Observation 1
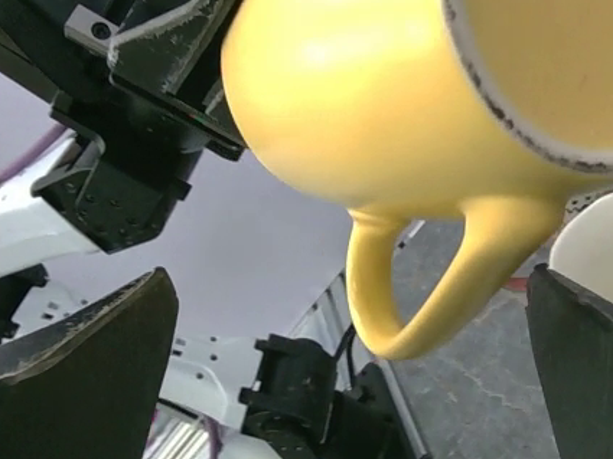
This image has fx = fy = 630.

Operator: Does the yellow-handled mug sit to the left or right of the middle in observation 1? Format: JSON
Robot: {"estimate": "right"}
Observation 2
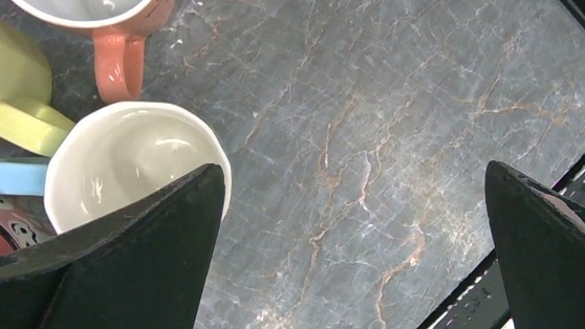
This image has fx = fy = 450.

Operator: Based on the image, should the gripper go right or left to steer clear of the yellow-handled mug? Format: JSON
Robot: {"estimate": "right"}
